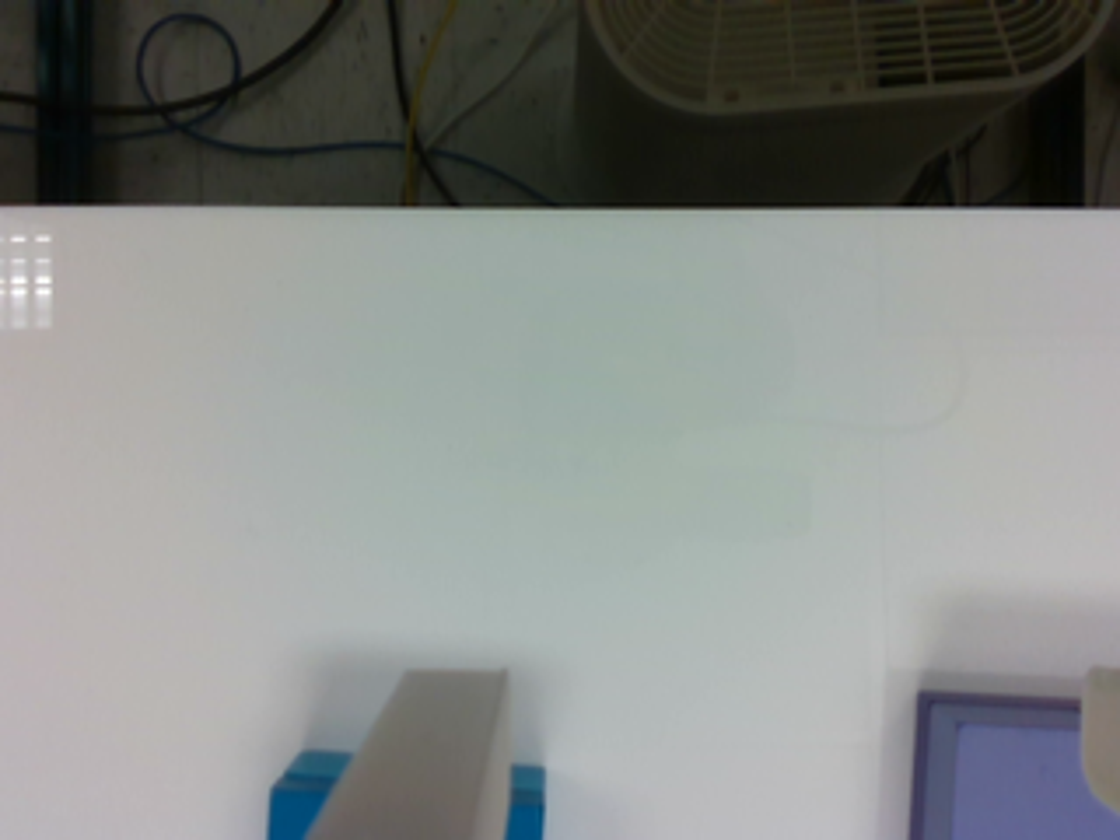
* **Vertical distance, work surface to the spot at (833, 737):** 0 cm
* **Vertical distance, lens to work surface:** 29 cm
